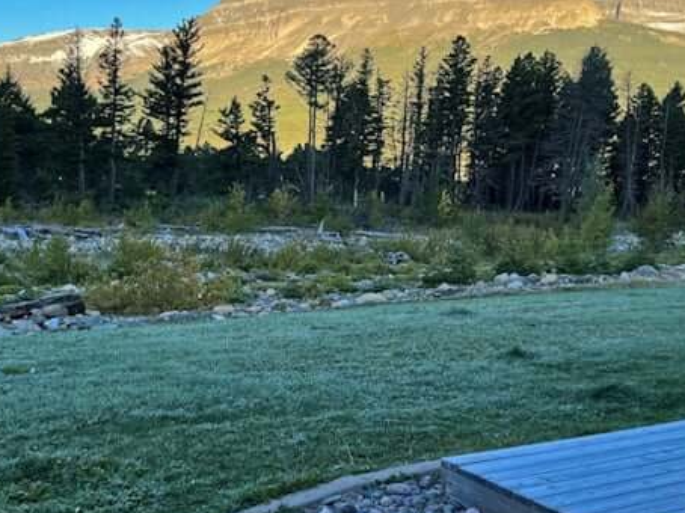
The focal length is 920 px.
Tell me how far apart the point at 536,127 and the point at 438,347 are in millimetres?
31789

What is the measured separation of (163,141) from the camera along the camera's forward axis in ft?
117

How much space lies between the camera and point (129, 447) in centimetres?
429

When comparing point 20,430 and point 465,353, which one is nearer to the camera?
point 20,430

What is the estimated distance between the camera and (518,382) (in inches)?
225

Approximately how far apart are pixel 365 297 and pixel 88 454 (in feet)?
22.3

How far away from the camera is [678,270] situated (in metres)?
13.3

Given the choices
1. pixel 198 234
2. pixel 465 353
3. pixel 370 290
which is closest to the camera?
pixel 465 353

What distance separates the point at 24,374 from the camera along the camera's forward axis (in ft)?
19.6

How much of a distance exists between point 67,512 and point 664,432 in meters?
2.34

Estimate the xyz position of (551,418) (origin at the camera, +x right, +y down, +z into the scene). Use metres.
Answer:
(1.10, 0.85, 4.81)

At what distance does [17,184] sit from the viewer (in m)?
29.2

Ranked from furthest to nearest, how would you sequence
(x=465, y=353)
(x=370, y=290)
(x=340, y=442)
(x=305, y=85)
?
1. (x=305, y=85)
2. (x=370, y=290)
3. (x=465, y=353)
4. (x=340, y=442)

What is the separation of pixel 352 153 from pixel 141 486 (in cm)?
3566

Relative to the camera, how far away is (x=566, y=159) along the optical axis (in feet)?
117

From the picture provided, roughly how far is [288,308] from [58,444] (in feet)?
18.9

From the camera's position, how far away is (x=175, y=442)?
4380mm

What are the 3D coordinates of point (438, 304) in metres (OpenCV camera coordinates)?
(1.02, 0.49, 9.67)

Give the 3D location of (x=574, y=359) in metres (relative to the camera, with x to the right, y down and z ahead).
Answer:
(1.63, 0.72, 6.40)

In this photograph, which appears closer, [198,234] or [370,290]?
[370,290]

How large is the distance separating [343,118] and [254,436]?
35.7 metres

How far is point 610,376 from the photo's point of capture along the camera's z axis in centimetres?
579

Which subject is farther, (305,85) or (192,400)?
(305,85)
